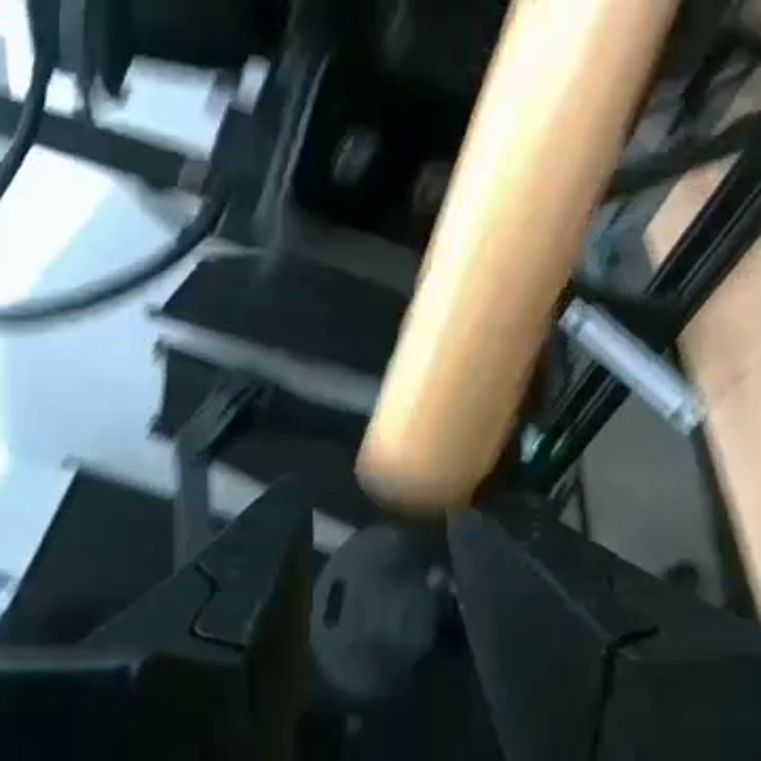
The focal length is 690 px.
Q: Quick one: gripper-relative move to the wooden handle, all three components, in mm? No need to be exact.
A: right 12 / up 44 / back 14
